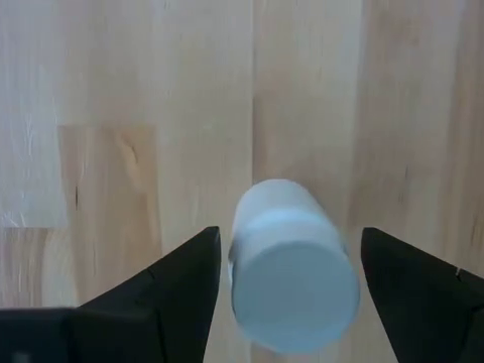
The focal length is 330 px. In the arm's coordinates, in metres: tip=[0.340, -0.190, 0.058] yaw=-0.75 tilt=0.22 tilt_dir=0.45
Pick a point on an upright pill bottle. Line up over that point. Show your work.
Upright pill bottle: pixel (292, 264)
Where the gripper would land: (293, 241)
Error right in the image ~ -0.004 m
Error up in the image ~ -0.001 m
Image right, in the arm's axes = (cos(yaw), sin(yaw)) = (cos(-0.75), sin(-0.75)) = (0.732, -0.682)
Image up, in the arm's axes = (-sin(yaw), cos(yaw)) = (0.682, 0.732)
Move = error right * image right + error up * image up = -0.004 * (0.732, -0.682) + (-0.001) * (0.682, 0.732) = (-0.004, 0.002) m
Target = tip + move = (0.340, -0.190) + (-0.004, 0.002) = (0.336, -0.188) m
Distance to move = sqrt((-0.004)**2 + 0.002**2) = 0.004 m
Lined up before the move (within 0.02 m)? 0.004 < 0.02, so yes
